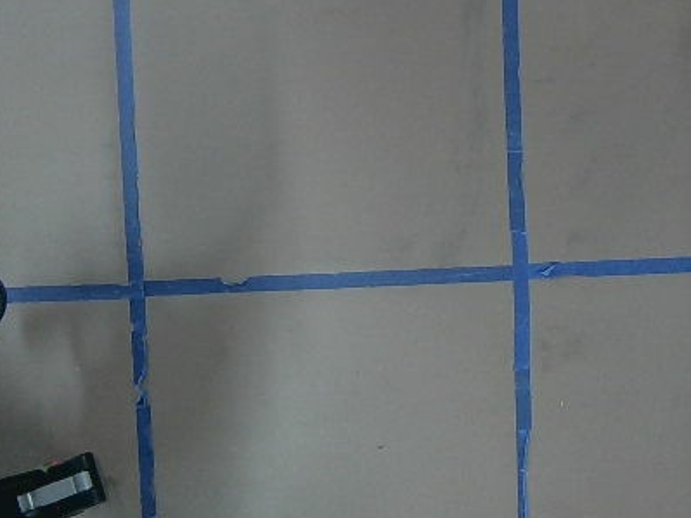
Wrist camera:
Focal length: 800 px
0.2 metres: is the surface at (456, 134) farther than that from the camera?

yep

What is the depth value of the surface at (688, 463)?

~0.498 metres

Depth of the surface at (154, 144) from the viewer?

~0.515 metres

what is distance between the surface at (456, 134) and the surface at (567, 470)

~0.225 metres

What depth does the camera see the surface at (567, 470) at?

~0.504 metres

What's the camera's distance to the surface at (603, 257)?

~0.496 metres

